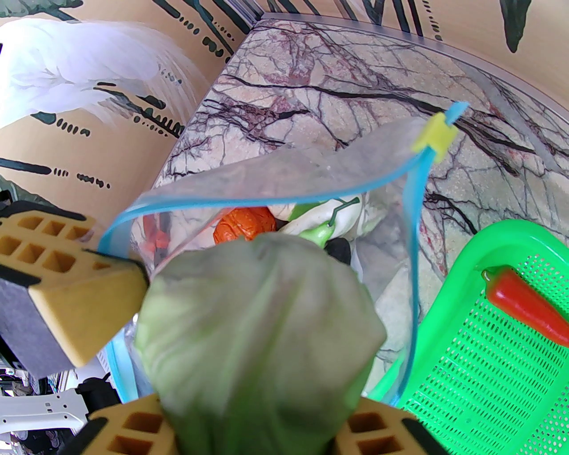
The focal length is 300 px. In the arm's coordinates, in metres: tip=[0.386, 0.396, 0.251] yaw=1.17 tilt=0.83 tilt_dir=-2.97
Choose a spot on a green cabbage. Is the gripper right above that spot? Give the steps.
Green cabbage: at (257, 320)
Spot straight below the gripper: (376, 312)
Gap right in the image: about 0.014 m (as if seen from straight overhead; perspective puts the point's pixel left of the landing spot)
Gap up in the image: about 0.023 m (as if seen from straight overhead; perspective puts the point's pixel below the landing spot)
Image right, in the arm's axes = (cos(yaw), sin(yaw)) = (cos(1.17), sin(1.17)) = (0.390, 0.921)
Image up, in the arm's axes = (-sin(yaw), cos(yaw)) = (-0.921, 0.390)
Move = gap right * image right + gap up * image up = 0.014 * (0.390, 0.921) + 0.023 * (-0.921, 0.390) = (-0.016, 0.022) m
New position = tip + move = (0.386, 0.396) + (-0.016, 0.022) = (0.370, 0.418) m
Length of the move = sqrt((-0.016)^2 + 0.022^2) = 0.027 m
Lined up (within 0.02 m)? 0.027 >= 0.02, so no
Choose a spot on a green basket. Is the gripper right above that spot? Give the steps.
Green basket: at (466, 356)
Spot straight below the gripper: (376, 312)
Gap right in the image: about 0.108 m
Gap up in the image: about -0.056 m
Image right, in the arm's axes = (cos(yaw), sin(yaw)) = (cos(1.17), sin(1.17)) = (0.390, 0.921)
Image up, in the arm's axes = (-sin(yaw), cos(yaw)) = (-0.921, 0.390)
Move = gap right * image right + gap up * image up = 0.108 * (0.390, 0.921) + (-0.056) * (-0.921, 0.390) = (0.094, 0.078) m
New position = tip + move = (0.386, 0.396) + (0.094, 0.078) = (0.480, 0.474) m
Length of the move = sqrt(0.094^2 + 0.078^2) = 0.122 m
Lined up (within 0.02 m)? 0.122 >= 0.02, so no
